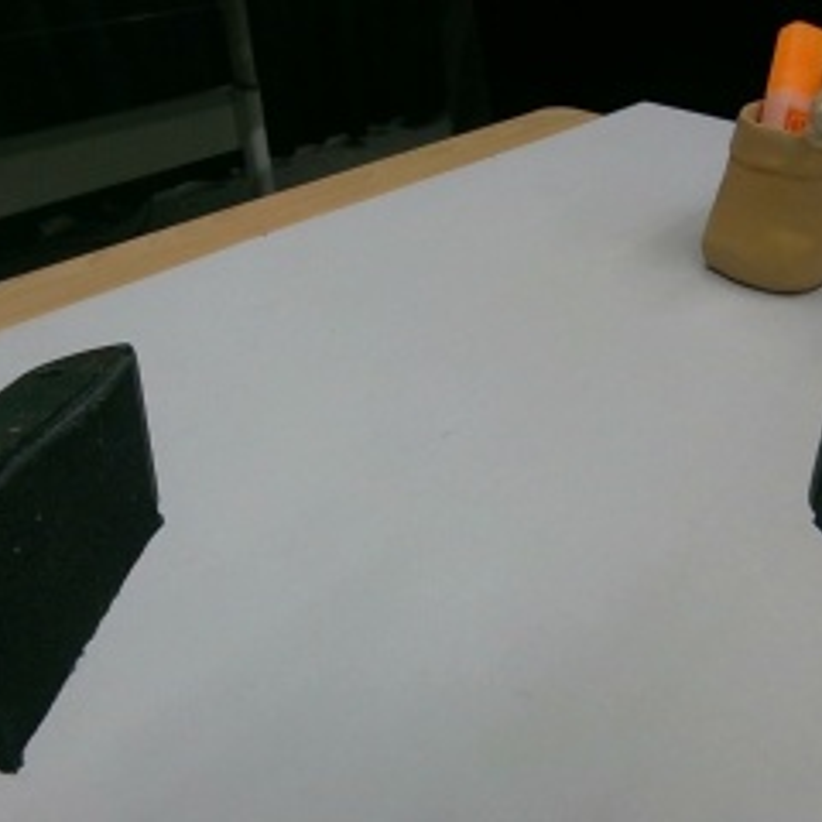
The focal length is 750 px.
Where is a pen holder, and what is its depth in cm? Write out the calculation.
Pixel: (796, 186)
Opposite edges: (766, 290), (810, 139)
Size in pixels = sqrt((810 - 766)**2 + (290 - 139)**2) = 157 px
True size ~ 7.3 cm
Depth = focal length * true size / size in pixels = 750 * 7.3 / 157 = 34.9 cm
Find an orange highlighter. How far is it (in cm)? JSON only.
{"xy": [806, 42], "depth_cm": 37.2}
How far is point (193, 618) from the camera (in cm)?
22.7
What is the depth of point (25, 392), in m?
0.08
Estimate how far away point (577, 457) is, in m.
0.28
